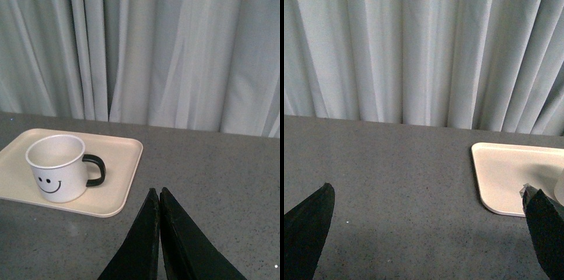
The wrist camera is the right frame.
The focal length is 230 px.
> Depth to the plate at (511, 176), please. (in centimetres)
50.0 cm
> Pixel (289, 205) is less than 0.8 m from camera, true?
Yes
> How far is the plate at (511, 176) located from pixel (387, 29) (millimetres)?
447 mm
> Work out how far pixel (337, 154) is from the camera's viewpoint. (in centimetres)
52.9 cm
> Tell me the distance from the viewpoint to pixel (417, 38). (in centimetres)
54.8 cm
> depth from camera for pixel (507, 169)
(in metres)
0.519 m
